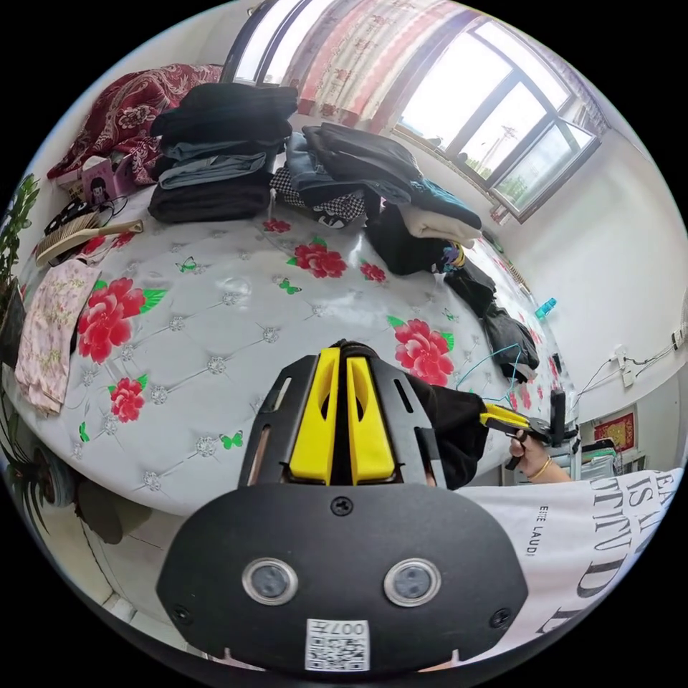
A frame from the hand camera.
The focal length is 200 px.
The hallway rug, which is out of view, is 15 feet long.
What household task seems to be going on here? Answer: Folding and stacking clothes
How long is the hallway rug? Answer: 15 feet
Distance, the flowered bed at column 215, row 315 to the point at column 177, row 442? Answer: 9.6 inches.
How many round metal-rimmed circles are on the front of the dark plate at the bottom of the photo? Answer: Two
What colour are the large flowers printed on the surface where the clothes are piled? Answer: Red
